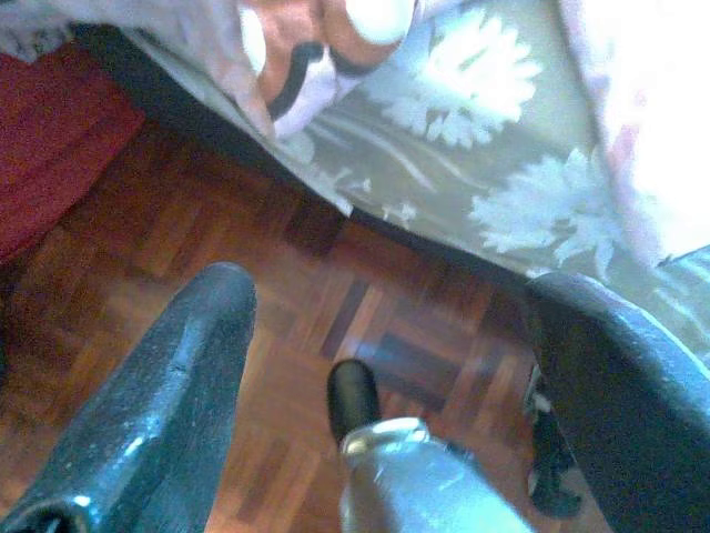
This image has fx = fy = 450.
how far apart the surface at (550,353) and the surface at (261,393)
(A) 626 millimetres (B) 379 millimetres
(A) 626 millimetres
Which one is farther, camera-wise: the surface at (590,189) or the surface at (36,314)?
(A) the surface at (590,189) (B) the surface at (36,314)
(B) the surface at (36,314)
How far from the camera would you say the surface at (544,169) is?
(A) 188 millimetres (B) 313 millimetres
(B) 313 millimetres
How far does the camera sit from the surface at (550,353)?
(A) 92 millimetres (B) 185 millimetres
(A) 92 millimetres
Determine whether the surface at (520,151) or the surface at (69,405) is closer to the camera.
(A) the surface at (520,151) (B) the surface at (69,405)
(A) the surface at (520,151)
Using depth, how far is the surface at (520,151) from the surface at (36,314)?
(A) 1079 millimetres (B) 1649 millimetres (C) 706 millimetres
(C) 706 millimetres
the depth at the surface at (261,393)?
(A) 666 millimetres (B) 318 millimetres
(A) 666 millimetres
